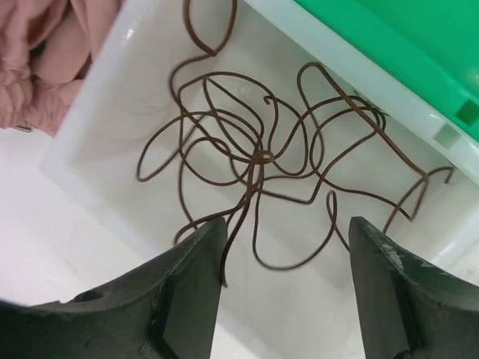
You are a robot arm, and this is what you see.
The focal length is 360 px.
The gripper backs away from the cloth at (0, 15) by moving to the right.
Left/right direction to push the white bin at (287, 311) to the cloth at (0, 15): left.
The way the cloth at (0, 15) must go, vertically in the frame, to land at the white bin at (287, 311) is down.
